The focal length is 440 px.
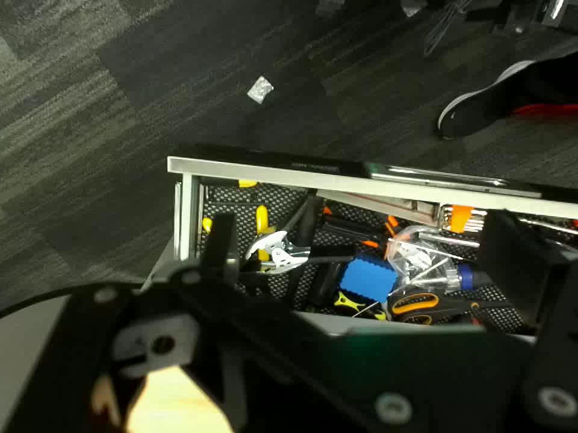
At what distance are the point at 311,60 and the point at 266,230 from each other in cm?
79.8

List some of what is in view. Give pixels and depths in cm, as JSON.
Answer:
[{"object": "blue block", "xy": [369, 278], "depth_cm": 55.0}, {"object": "metal clamp", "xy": [285, 252], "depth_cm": 54.4}]

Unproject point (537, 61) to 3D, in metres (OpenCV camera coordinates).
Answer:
(0.686, -0.428, 1.196)

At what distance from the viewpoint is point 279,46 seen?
1.202 metres

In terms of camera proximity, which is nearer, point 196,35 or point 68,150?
point 196,35

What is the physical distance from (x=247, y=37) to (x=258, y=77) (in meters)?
0.109

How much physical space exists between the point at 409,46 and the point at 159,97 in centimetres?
71.8

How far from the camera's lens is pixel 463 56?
1197 millimetres

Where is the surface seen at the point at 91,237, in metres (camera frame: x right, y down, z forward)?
(-0.650, 0.070, 1.461)

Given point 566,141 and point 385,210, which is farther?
point 566,141

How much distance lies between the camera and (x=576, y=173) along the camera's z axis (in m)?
1.322

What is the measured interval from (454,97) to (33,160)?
1268mm

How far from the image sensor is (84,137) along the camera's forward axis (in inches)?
52.08

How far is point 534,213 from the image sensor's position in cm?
48.7

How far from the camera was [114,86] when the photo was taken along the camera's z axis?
1258mm

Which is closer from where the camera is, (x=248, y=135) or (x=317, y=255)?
(x=317, y=255)

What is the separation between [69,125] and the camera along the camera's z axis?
1.310 meters

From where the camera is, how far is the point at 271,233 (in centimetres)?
55.3
